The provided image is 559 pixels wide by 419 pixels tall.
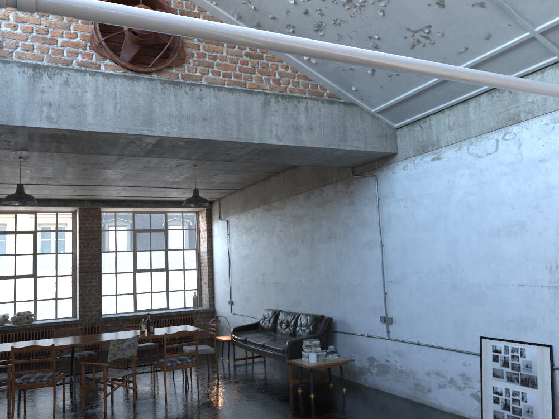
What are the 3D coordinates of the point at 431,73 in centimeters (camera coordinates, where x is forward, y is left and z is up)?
(312, -96, 86)

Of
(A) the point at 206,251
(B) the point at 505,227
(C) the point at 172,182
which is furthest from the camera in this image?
(A) the point at 206,251

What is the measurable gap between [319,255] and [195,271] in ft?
22.3

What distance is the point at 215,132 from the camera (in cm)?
585

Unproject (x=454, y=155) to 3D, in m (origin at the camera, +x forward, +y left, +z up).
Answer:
(6.10, -2.16, 0.67)

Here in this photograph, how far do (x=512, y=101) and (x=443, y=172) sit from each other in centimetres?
124

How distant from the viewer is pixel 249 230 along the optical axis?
11.9m

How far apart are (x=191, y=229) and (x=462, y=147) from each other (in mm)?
10286

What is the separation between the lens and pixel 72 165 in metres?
8.89

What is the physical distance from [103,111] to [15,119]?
33.2 inches

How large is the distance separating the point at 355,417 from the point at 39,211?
10.4 m

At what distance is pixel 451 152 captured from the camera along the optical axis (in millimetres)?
6148

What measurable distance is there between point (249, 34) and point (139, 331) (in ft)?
23.2

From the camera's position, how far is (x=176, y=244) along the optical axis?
1470 centimetres

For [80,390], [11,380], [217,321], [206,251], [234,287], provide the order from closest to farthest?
1. [11,380]
2. [80,390]
3. [217,321]
4. [234,287]
5. [206,251]

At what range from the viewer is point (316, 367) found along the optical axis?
283 inches

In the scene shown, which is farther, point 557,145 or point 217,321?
point 217,321

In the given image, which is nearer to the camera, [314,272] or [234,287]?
[314,272]

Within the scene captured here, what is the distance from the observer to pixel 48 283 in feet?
42.9

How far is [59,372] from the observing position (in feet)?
23.7

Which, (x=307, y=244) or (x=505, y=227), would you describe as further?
(x=307, y=244)

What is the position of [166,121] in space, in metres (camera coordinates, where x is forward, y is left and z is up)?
(5.61, 1.28, 1.00)

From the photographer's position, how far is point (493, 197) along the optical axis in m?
5.58
